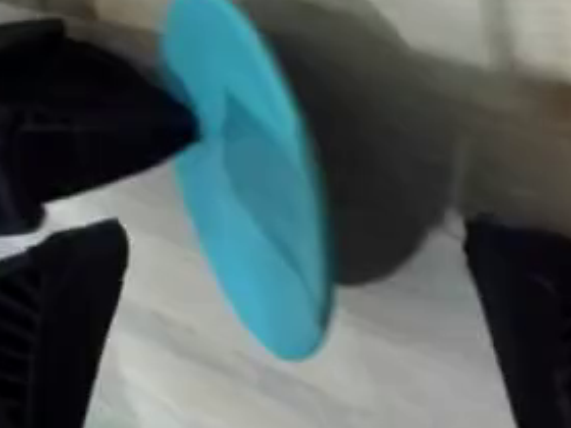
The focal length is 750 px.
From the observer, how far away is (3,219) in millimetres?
223

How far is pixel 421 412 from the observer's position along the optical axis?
27.2cm

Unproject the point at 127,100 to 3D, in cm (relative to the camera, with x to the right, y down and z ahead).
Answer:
(-5.2, -3.7, 24.3)

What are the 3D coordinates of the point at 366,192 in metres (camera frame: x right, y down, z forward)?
(0.025, -0.007, 0.236)

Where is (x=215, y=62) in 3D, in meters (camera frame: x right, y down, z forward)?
(-0.021, -0.046, 0.221)

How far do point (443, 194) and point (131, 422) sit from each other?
266mm

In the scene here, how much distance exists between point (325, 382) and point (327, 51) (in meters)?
0.139

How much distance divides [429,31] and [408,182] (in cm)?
4.8

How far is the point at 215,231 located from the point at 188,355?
4.12 inches

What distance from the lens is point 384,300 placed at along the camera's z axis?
25.6 cm

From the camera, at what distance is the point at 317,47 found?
8.66 inches

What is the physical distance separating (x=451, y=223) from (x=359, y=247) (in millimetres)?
38

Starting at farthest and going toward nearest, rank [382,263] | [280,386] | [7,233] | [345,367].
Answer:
[280,386] > [345,367] > [382,263] > [7,233]

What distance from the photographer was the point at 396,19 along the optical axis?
0.657 ft

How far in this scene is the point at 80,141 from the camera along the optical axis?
0.226 metres

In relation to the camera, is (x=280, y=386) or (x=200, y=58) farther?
(x=280, y=386)

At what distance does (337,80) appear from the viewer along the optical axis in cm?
22.2

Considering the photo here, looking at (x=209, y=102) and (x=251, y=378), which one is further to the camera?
(x=251, y=378)

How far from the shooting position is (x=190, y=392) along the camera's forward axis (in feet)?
1.189

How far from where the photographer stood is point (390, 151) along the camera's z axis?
0.732ft

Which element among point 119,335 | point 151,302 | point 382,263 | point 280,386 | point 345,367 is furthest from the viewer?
point 119,335

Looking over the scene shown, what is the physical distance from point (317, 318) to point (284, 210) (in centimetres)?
3.2

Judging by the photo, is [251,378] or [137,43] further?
[251,378]
